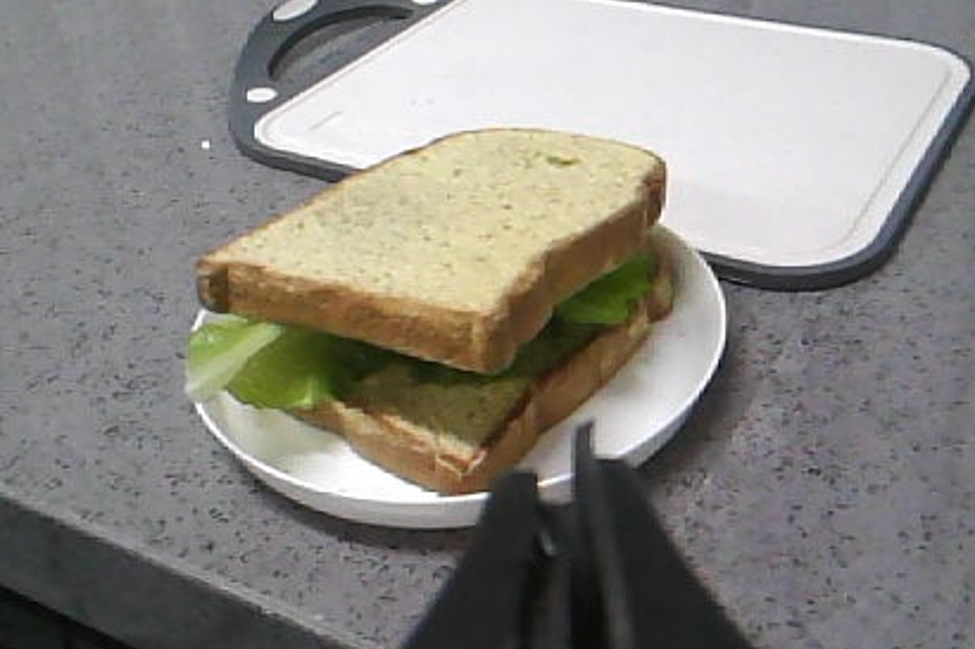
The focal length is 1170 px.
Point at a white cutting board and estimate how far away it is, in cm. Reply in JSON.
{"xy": [802, 139], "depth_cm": 53.1}
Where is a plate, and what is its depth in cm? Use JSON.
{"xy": [643, 405], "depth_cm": 37.9}
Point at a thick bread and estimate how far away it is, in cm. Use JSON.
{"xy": [443, 253], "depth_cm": 34.7}
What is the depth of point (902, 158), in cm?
51.1
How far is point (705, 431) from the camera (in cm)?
37.6
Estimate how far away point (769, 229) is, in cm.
46.6
